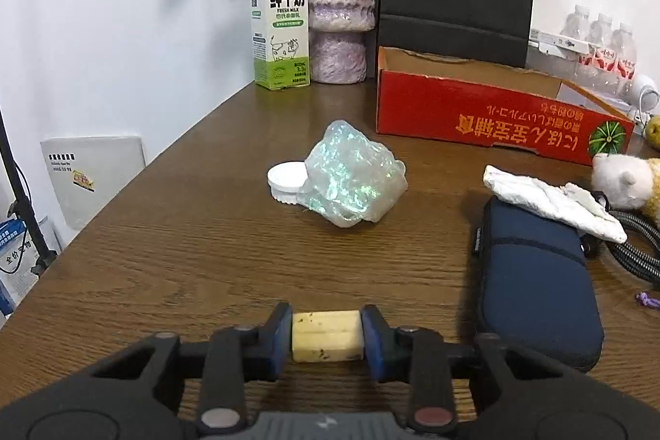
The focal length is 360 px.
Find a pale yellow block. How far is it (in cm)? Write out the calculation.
Pixel: (323, 336)
Edges: (326, 311), (328, 361)
Apparent size = √((328 - 326)² + (361 - 311)²) = 50 px
Actual size ≈ 2.0 cm
Distance = focal length · actual size / apparent size = 360 · 2.0 / 50 = 14.4 cm
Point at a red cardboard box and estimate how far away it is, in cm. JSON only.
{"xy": [485, 104], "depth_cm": 33.8}
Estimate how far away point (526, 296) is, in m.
0.149
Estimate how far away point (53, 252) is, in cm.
58.3
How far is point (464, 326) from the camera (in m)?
0.168
